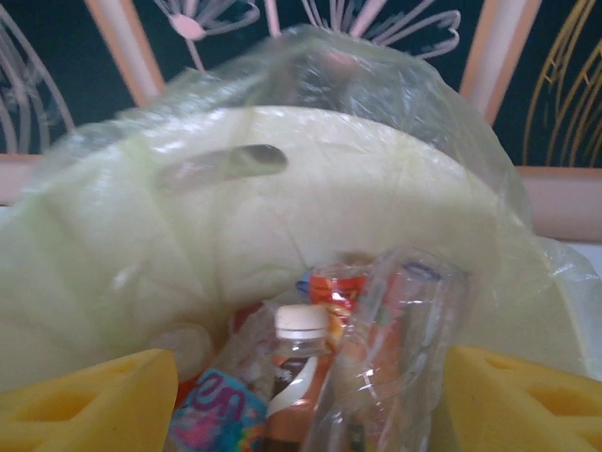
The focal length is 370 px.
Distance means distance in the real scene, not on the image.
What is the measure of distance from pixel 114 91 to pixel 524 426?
0.47 meters

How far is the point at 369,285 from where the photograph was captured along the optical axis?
0.23 meters

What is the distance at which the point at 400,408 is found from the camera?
19.8cm

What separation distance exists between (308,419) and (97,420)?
0.562ft

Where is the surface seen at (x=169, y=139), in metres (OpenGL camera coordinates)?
(-0.079, 0.054, -0.223)

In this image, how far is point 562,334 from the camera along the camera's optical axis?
0.13 meters

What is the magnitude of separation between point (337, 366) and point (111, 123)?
18.8 centimetres

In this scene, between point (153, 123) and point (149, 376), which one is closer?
point (149, 376)

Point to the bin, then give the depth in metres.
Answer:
[281, 207], 0.291 metres

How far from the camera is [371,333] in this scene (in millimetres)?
216

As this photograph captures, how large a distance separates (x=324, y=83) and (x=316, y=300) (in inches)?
5.26

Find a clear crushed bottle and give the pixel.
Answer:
(403, 348)

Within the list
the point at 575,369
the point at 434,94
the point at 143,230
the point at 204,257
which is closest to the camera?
the point at 575,369

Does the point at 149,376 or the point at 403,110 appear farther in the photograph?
the point at 403,110

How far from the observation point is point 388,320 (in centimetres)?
21.8

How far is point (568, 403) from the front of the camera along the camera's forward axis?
70mm

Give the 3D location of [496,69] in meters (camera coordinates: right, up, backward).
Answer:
(0.182, 0.149, -0.342)

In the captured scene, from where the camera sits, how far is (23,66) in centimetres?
40.3

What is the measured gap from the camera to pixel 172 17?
0.34 meters
